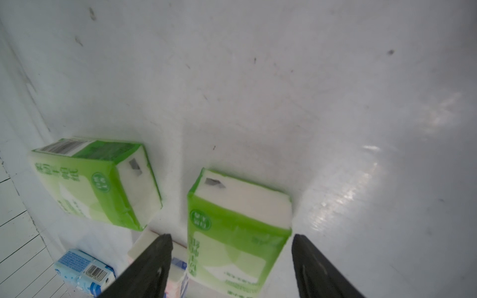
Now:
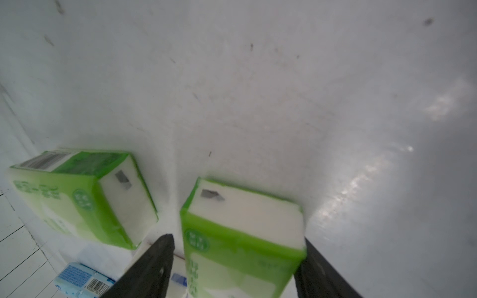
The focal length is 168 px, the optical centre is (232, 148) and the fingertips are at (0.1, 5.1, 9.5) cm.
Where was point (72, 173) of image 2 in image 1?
[91, 158]
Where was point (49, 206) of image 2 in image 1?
[66, 187]
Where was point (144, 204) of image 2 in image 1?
[151, 191]
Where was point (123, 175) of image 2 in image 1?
[136, 163]
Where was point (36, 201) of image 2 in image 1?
[54, 182]
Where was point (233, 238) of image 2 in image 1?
[232, 218]
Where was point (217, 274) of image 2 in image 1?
[216, 251]
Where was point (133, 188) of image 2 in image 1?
[143, 175]
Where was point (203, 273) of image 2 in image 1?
[204, 251]
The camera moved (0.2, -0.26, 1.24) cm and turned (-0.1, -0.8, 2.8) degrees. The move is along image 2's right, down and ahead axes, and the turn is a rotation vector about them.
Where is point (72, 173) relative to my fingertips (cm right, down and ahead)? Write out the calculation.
In image 1: (91, 158)
Lens distortion: small
With the camera's turn undone = (91, 158) rotated by (0.1, 0.8, -2.8) degrees = (96, 164)
Parallax in x = 96 − 72 = 24 px
Pixels from centre = 96 − 232 = -136 px
Depth = (focal length × move right − pixels from centre × move ahead) ÷ parallax = (168 × 0.2 − (-136) × 1.24) ÷ 24 = (33.6 − (-168.64)) ÷ 24 = 202.24 ÷ 24 = 8.4 cm
Right of the camera = (x − centre x) × depth ÷ focal length = (72 − 232) × 8.4 ÷ 168 = -8.0 cm
Down from the camera = (y − centre y) × depth ÷ focal length = (173 − 148) × 8.4 ÷ 168 = 1.2 cm
Offset = (right, down, depth) − fingertips = (-8.0, 1.2, 8.4) − (0.1, 5.1, 9.5) = (-8.1, -3.9, -1.1) cm
If I closed now, would that point be between the fingertips? no
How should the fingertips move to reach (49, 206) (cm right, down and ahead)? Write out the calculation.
In image 1: (66, 187)
Lens distortion: small
With the camera's turn undone = (66, 187) rotated by (0.1, 0.8, -2.8) degrees = (73, 194)
Parallax in x = 73 − 49 = 24 px
Pixels from centre = 73 − 232 = -159 px
Depth = (focal length × move right − pixels from centre × move ahead) ÷ parallax = (168 × 0.2 − (-159) × 1.24) ÷ 24 = (33.6 − (-197.16)) ÷ 24 = 230.76 ÷ 24 = 9.6 cm
Right of the camera ≈ -10.6 cm
Down from the camera ≈ 3.1 cm
Offset = (right, down, depth) − fingertips = (-10.6, 3.1, 9.6) − (0.1, 5.1, 9.5) = (-10.7, -2.0, 0.1) cm
If I closed now, would that point be between the fingertips? no
